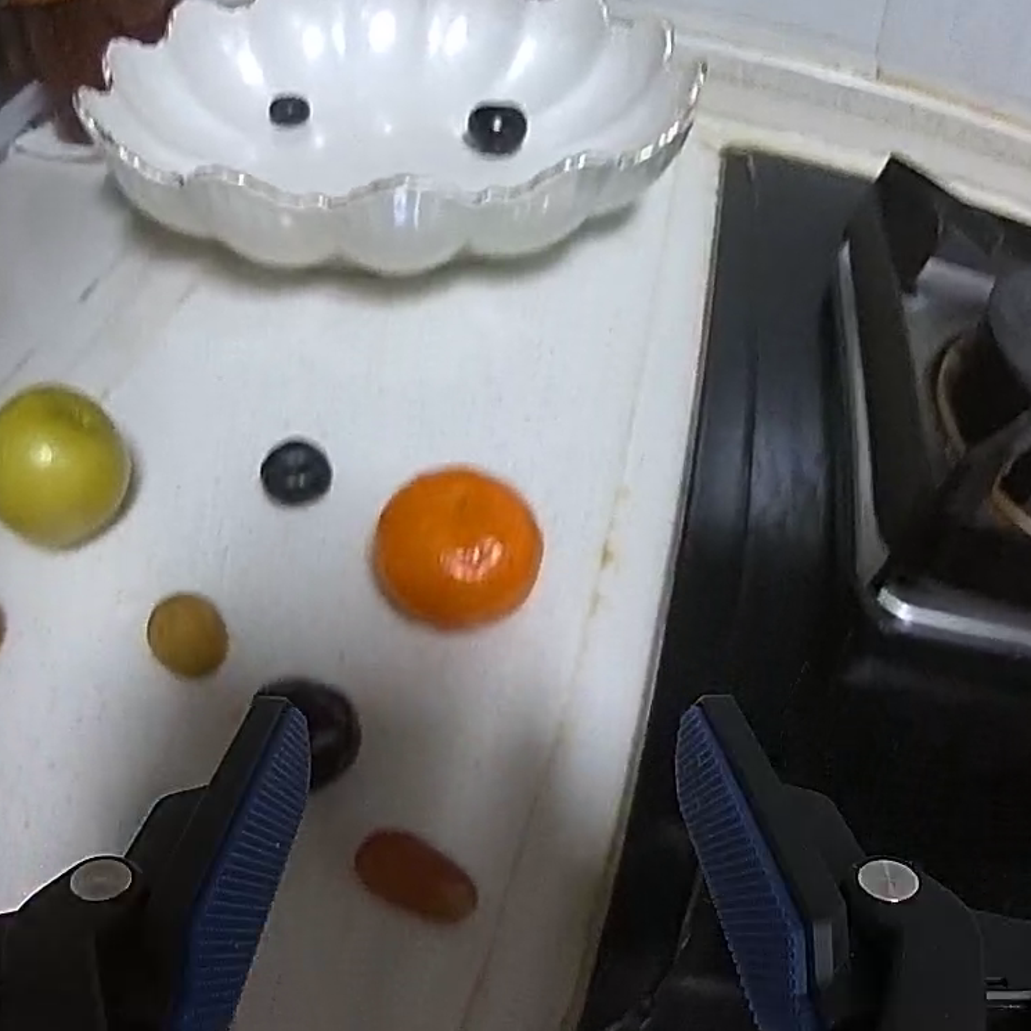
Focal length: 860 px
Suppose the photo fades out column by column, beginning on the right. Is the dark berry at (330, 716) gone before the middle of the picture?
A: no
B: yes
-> A
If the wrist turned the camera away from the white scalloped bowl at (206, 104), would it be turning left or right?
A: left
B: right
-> B
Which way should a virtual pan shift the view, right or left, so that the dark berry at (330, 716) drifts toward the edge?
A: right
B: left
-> A
